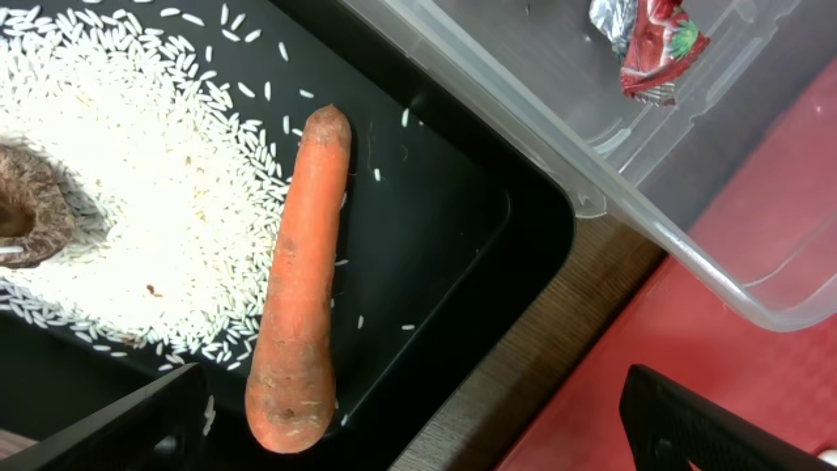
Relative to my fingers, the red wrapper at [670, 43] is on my right.
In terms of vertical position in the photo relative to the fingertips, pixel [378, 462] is further down.
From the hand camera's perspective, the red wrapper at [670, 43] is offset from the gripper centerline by 0.068 meters up.
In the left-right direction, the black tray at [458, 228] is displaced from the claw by 0.018 meters right.
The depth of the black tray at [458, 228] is 0.197 meters.
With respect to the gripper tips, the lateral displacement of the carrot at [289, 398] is 0.052 meters left.
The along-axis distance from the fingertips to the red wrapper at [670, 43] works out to 0.102 meters.
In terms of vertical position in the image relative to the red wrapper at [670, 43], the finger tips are further down.
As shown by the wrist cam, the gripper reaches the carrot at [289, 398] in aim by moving down.
